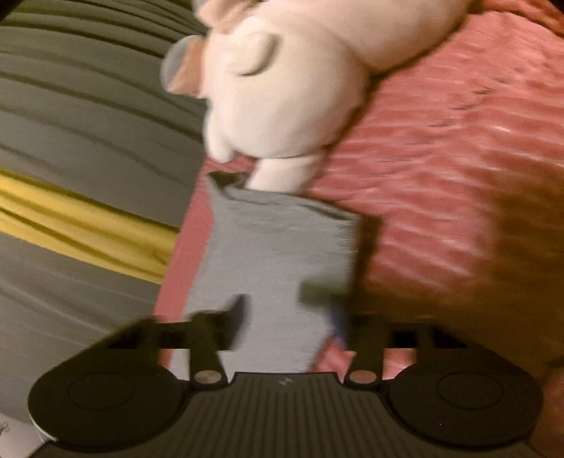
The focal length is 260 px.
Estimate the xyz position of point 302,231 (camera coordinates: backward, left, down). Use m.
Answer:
(-0.207, -0.012, -0.008)

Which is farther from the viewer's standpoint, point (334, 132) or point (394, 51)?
point (334, 132)

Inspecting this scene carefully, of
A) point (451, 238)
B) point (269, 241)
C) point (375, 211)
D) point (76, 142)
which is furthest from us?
point (76, 142)

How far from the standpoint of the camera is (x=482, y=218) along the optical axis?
0.374 feet

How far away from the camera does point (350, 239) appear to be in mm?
173

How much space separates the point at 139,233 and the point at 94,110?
720 mm

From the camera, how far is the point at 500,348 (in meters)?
0.090

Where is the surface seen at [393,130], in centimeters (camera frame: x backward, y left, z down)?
(-17.2, -7.9, -8.2)

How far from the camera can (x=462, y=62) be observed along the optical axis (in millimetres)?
124

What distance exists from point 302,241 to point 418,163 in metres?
0.106

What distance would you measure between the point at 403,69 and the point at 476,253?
0.160 meters

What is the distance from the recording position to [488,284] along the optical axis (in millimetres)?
105

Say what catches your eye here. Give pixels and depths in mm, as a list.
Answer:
- cream plush toy [289,95]: 168 mm
- grey pants [282,254]: 227 mm

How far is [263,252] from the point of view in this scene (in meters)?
0.250

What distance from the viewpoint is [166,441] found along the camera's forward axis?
1.39 inches

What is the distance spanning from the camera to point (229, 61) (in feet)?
0.554

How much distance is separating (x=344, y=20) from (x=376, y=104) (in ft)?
0.256

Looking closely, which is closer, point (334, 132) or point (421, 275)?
point (421, 275)
